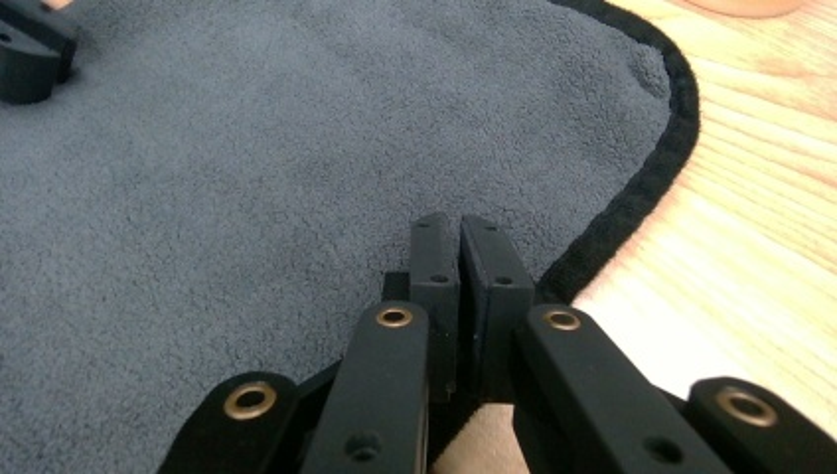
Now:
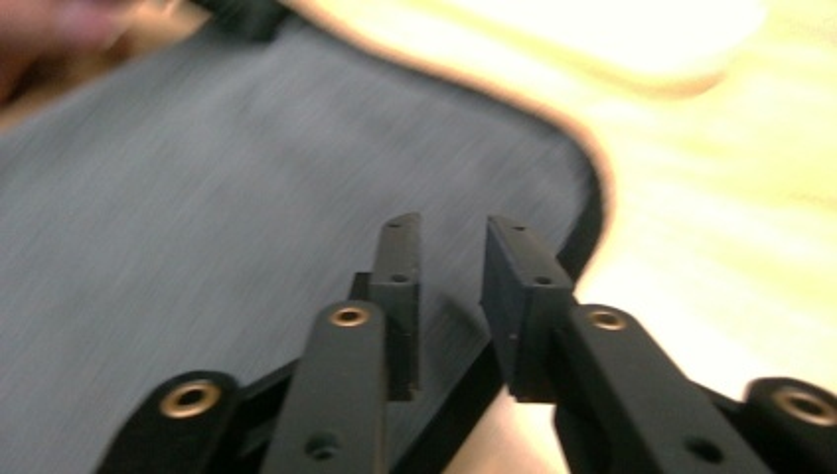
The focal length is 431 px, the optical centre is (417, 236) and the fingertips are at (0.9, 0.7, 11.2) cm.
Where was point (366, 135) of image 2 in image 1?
[432, 37]
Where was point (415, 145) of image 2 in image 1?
[487, 48]
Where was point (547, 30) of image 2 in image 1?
out of view
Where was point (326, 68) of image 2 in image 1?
out of view
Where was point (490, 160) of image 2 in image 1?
[572, 65]
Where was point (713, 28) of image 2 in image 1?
out of view
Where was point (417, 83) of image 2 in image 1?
out of view
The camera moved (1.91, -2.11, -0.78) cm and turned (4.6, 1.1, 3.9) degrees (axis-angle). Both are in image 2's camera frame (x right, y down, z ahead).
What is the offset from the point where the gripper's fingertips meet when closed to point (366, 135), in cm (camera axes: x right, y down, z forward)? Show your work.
Match in image 1: (432, 37)
Lens distortion: small
Corrected for the turn = (432, 37) rotated by (-4.6, -1.1, -3.9) degrees = (411, 77)
Shift in y = 77 − 135 = -58 px
Pixels from centre = 77 − 236 = -159 px
Depth = (focal length × move down − pixels from centre × move ahead) / shift = (431 × (-2.11) − (-159) × (-0.78)) / (-58) = (-909.41 − 124.02) / (-58) = -1033.43 / (-58) = 17.8 cm
Right of the camera = (x − centre x) × depth / focal length = (366 − 417) × 17.8 / 431 = -2.1 cm
Down from the camera = (y − centre y) × depth / focal length = (135 − 236) × 17.8 / 431 = -4.2 cm
Offset = (right, down, depth) − fingertips = (-2.1, -4.2, 17.8) − (0.9, 0.7, 11.2) = (-3.0, -4.9, 6.6) cm
Would closing now pinch that exact spot? no
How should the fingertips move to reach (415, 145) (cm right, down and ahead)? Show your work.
Match in image 1: (487, 48)
Lens distortion: small
Corrected for the turn = (487, 48) rotated by (-4.6, -1.1, -3.9) degrees = (465, 84)
Shift in y = 84 − 145 = -61 px
Pixels from centre = 84 − 236 = -152 px
Depth = (focal length × move down − pixels from centre × move ahead) / shift = (431 × (-2.11) − (-152) × (-0.78)) / (-61) = (-909.41 − 118.56) / (-61) = -1027.97 / (-61) = 16.9 cm
Right of the camera = (x − centre x) × depth / focal length = (415 − 417) × 16.9 / 431 = -0.1 cm
Down from the camera = (y − centre y) × depth / focal length = (145 − 236) × 16.9 / 431 = -3.6 cm
Offset = (right, down, depth) − fingertips = (-0.1, -3.6, 16.9) − (0.9, 0.7, 11.2) = (-1.0, -4.3, 5.7) cm
Would closing now pinch that exact spot? no
